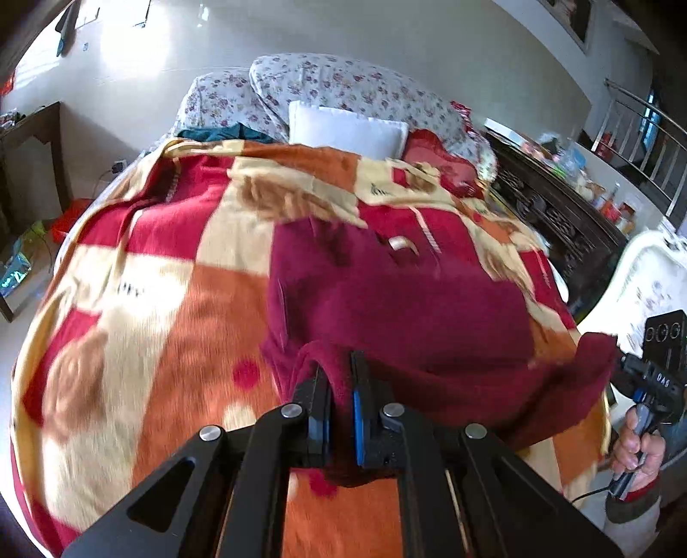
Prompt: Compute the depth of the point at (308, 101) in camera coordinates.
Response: about 71.9 cm

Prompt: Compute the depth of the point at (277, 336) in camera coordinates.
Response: about 25.3 cm

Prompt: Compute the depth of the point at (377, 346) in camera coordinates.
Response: about 26.7 cm

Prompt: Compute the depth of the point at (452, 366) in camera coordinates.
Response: about 28.4 cm

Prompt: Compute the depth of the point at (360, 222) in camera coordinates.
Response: about 44.5 cm

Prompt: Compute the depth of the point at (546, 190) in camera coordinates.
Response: about 89.7 cm

